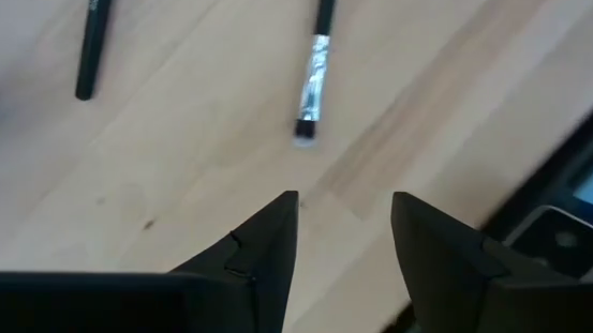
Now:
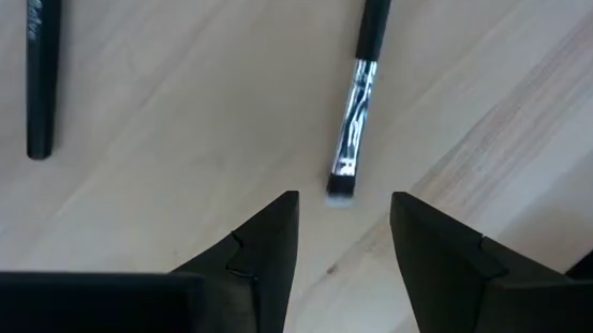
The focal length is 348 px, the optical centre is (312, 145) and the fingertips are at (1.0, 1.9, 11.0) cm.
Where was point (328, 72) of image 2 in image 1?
[294, 44]
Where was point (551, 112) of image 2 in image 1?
[459, 81]
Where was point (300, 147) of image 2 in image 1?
[275, 98]
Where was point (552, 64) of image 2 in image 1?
[457, 44]
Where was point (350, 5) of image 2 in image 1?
out of view
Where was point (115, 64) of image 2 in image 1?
[145, 34]
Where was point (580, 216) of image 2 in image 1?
[489, 169]
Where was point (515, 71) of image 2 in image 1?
[429, 49]
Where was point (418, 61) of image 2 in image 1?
[359, 40]
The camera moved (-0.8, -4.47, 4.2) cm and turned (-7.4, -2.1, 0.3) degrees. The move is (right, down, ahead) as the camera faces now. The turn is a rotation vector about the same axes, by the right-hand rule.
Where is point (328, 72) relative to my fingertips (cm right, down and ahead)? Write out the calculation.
Same point in image 1: (294, 44)
Lens distortion: small
Corrected for the turn = (294, 44) rotated by (7.4, 2.1, -0.3) degrees = (306, -7)
Shift in y = -7 - 72 = -79 px
Pixels from centre = -7 - 145 = -152 px
Depth = (focal length * move down - pixels from centre * move ahead) / shift = (348 * (-4.47) - (-152) * 4.2) / (-79) = (-1555.56 - (-638.4)) / (-79) = -917.16 / (-79) = 11.6 cm
Right of the camera = (x - centre x) * depth / focal length = (328 - 312) * 11.6 / 348 = 0.5 cm
Down from the camera = (y - centre y) * depth / focal length = (72 - 145) * 11.6 / 348 = -2.4 cm
Offset = (right, down, depth) - fingertips = (0.5, -2.4, 11.6) - (1.0, 1.9, 11.0) = (-0.5, -4.3, 0.6) cm
Between the fingers? no
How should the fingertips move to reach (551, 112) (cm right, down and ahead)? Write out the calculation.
Same point in image 1: (459, 81)
Lens distortion: small
Corrected for the turn = (459, 81) rotated by (7.4, 2.1, -0.3) degrees = (479, 31)
Shift in y = 31 - 112 = -81 px
Pixels from centre = 31 - 145 = -114 px
Depth = (focal length * move down - pixels from centre * move ahead) / shift = (348 * (-4.47) - (-114) * 4.2) / (-81) = (-1555.56 - (-478.8)) / (-81) = -1076.76 / (-81) = 13.3 cm
Right of the camera: about 9.3 cm
Down from the camera: about -1.3 cm
Offset = (right, down, depth) - fingertips = (9.3, -1.3, 13.3) - (1.0, 1.9, 11.0) = (8.3, -3.2, 2.3) cm
Between the fingers? no
